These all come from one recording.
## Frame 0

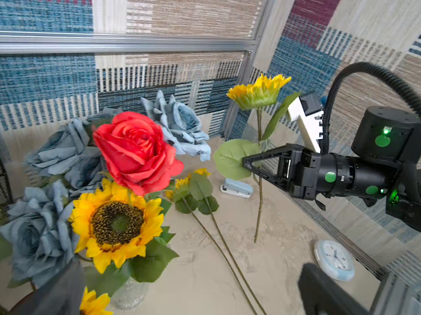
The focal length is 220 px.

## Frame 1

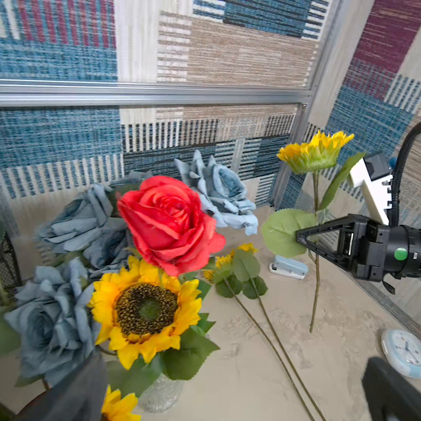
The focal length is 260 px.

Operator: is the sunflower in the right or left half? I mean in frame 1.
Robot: left
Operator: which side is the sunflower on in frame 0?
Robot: left
